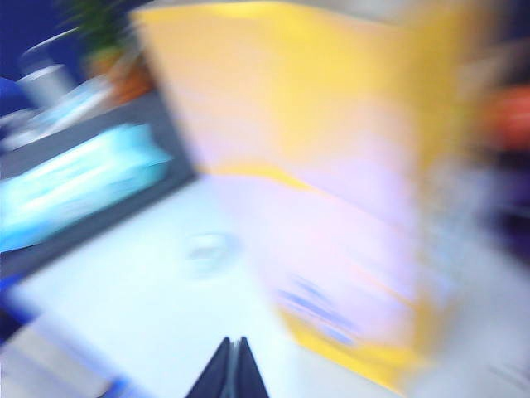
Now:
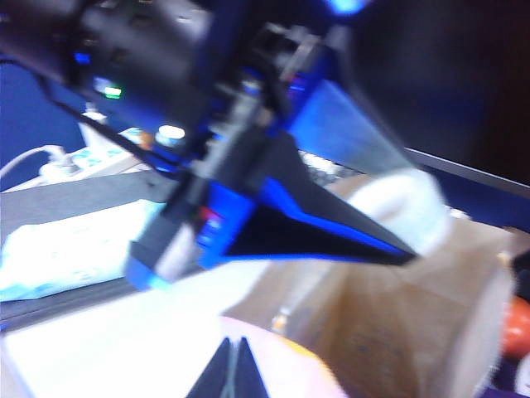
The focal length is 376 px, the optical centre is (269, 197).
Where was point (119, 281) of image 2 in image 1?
[121, 205]
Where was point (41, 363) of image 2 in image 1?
[65, 299]
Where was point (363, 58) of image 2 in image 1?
out of view
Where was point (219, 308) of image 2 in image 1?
[230, 202]
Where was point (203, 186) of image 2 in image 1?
moved
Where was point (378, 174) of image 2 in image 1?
out of view
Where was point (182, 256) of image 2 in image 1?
moved
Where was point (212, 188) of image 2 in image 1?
moved
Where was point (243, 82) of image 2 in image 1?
out of view
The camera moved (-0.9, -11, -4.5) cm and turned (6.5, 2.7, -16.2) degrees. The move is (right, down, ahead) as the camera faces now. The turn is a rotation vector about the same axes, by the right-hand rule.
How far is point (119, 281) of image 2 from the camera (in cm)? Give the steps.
Same point in image 1: (121, 205)
Lens distortion: small
Without the rotation = (121, 205) rotated by (-6.5, -2.7, 16.2) degrees = (98, 203)
Shift in y = 203 - 281 = -78 px
Pixels from centre = 203 - 197 = 6 px
Depth = (focal length * move down - pixels from centre * move ahead) / shift = (376 * (-11) - 6 * (-4.5)) / (-78) = (-4136 - (-27)) / (-78) = -4109 / (-78) = 52.7 cm
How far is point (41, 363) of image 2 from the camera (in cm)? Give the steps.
Same point in image 1: (65, 299)
Lens distortion: small
Without the rotation = (65, 299) rotated by (-6.5, -2.7, 16.2) degrees = (7, 281)
Shift in y = 281 - 363 = -82 px
Pixels from centre = 281 - 197 = 84 px
Depth = (focal length * move down - pixels from centre * move ahead) / shift = (376 * (-11) - 84 * (-4.5)) / (-82) = (-4136 - (-378)) / (-82) = -3758 / (-82) = 45.8 cm
